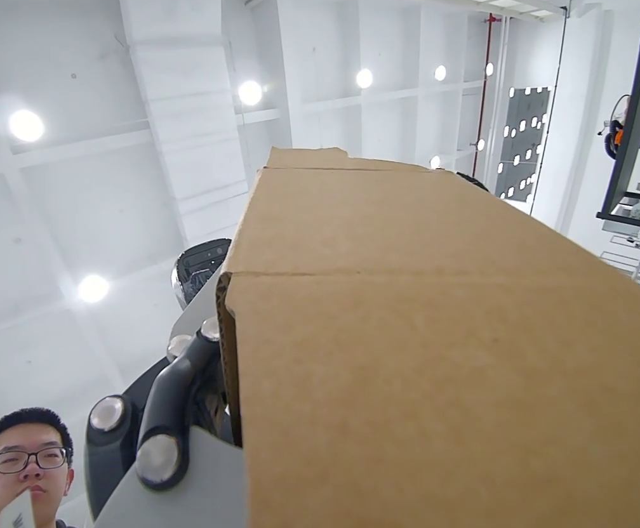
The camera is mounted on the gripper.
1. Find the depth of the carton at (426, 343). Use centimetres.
Looks like 6.6 centimetres.
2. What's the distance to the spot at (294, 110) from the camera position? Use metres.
I'd estimate 4.131 metres.
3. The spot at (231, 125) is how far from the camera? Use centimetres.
376.7 centimetres, roughly.
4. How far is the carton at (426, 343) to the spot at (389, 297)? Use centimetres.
Approximately 1.3 centimetres.
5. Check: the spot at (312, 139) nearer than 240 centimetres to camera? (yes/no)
no
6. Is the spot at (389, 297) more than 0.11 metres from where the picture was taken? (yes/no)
no
